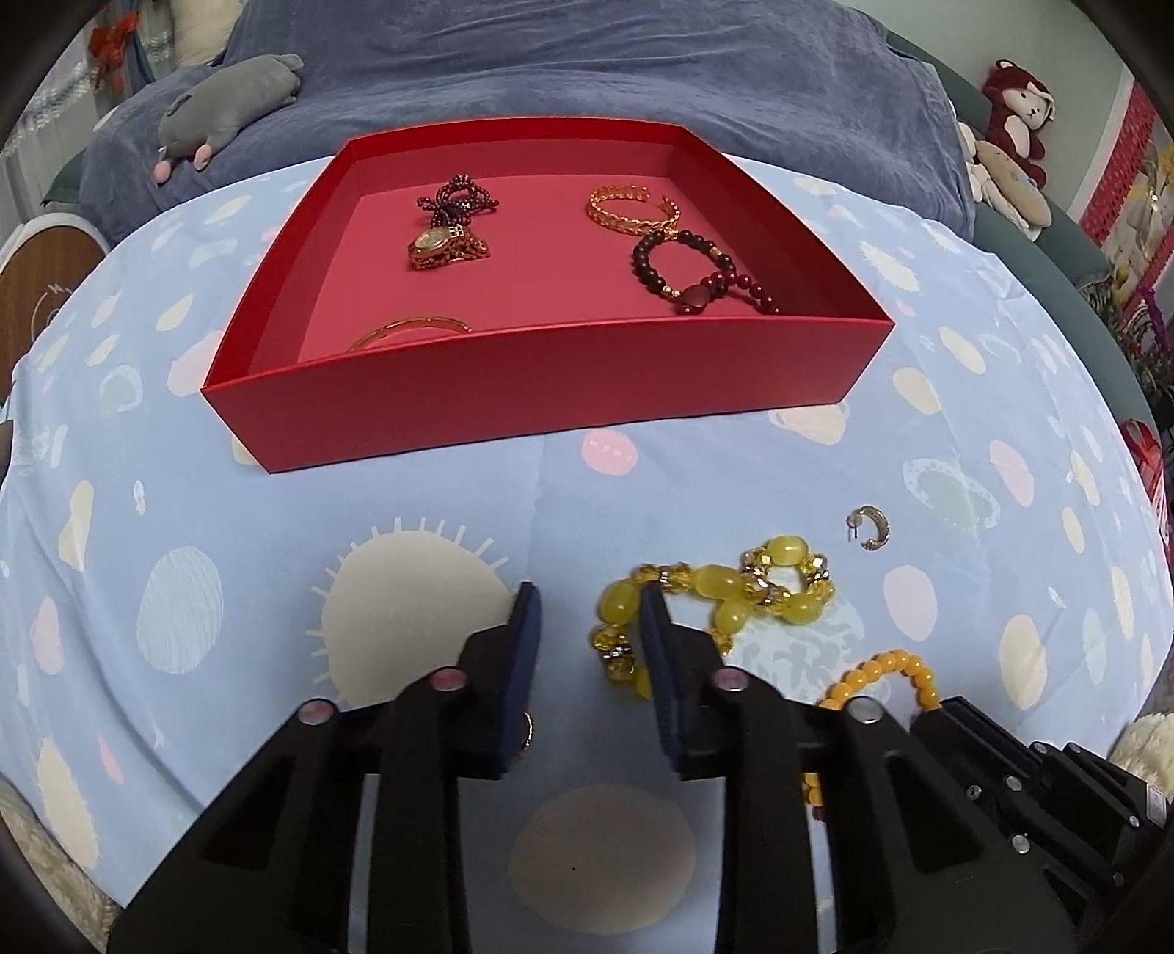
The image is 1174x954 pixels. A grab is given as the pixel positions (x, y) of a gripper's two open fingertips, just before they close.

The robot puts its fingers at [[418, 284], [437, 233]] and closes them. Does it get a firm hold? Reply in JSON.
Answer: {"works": true}

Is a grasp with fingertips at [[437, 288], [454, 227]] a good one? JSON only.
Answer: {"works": true}

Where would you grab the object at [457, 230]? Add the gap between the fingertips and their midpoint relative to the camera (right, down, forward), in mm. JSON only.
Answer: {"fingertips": [[401, 288], [489, 225]], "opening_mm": 71, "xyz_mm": [-72, -116, 207]}

